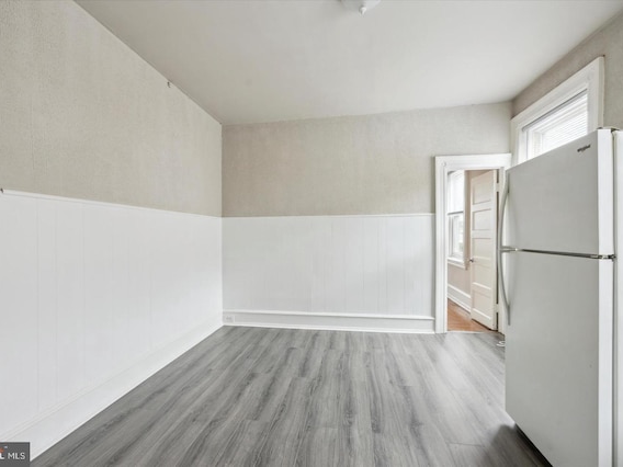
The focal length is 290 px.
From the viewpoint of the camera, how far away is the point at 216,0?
5.89ft

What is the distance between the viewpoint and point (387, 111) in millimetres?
3536

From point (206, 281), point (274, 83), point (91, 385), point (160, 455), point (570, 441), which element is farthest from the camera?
point (206, 281)

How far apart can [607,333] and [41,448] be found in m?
2.77

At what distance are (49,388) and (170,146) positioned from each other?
2.08 metres

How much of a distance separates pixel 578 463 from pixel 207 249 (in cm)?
335

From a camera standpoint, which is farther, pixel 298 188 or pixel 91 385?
pixel 298 188

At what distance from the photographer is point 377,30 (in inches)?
82.9

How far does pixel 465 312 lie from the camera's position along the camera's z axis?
14.6 feet

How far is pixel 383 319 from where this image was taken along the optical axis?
353cm

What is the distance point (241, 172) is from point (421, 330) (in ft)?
9.91

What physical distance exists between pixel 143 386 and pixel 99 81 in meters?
2.29

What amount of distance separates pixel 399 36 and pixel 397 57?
0.87 ft

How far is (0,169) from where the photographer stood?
4.57 feet

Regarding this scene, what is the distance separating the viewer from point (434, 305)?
3459 mm

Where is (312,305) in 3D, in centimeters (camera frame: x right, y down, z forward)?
(0, 91, 365)

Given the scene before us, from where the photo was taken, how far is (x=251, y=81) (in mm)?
2787

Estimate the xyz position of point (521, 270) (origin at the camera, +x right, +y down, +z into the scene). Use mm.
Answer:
(1185, 208, 1652)

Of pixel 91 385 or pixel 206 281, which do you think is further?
pixel 206 281

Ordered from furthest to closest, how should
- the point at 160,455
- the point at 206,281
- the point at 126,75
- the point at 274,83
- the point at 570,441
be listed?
1. the point at 206,281
2. the point at 274,83
3. the point at 126,75
4. the point at 160,455
5. the point at 570,441

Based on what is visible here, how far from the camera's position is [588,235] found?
1.21 meters

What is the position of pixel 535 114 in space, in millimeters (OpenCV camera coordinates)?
(2209, -1175, 2888)

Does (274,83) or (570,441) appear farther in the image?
(274,83)
